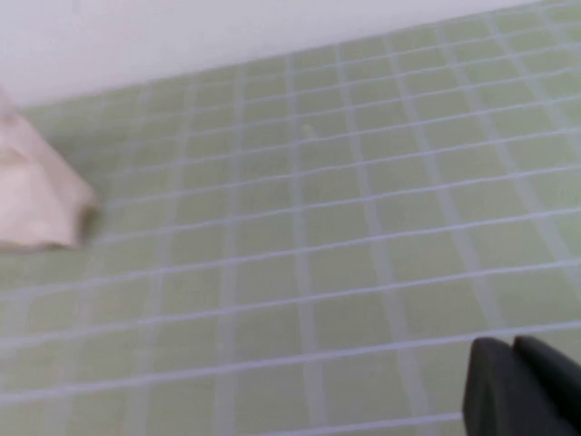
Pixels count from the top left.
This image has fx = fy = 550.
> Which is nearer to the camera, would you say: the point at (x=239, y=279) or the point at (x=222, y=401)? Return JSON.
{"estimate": "point at (x=222, y=401)"}
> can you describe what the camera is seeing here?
it's a blurry view of a flat green surface covered in a grid of pale lines, with a plain light area beyond its far edge. a pale pinkish thing pokes in at the left, and a dark shape, probably part of the gripper, shows in the bottom right corner. most of the gridded surface is empty.
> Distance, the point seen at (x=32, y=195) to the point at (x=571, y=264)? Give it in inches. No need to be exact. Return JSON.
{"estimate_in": 13}
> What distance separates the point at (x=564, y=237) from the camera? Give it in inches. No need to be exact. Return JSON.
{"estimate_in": 13}
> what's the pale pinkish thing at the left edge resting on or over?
it's on or just over the gridded surface, near its far left side.
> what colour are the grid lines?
pale, whitish lavender
